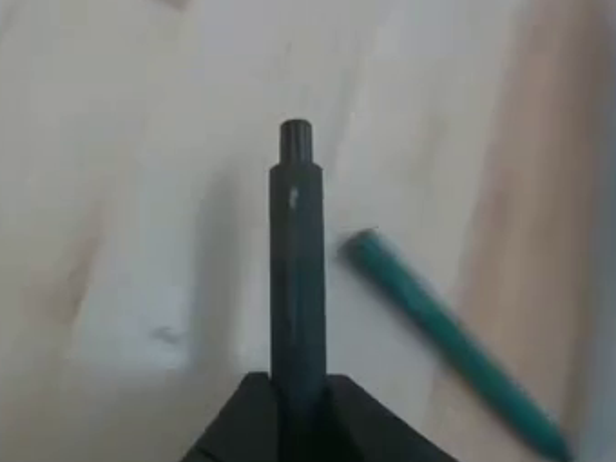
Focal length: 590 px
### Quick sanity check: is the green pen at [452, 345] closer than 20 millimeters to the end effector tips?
No

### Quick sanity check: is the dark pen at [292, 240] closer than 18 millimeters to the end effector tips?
No

